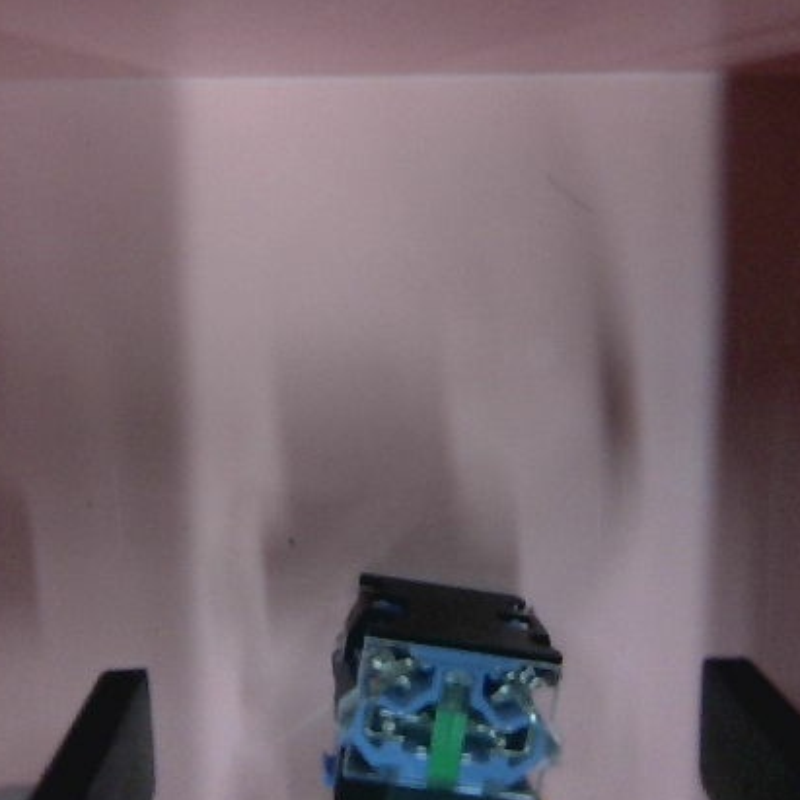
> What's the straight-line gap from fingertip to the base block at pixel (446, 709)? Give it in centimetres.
1.3
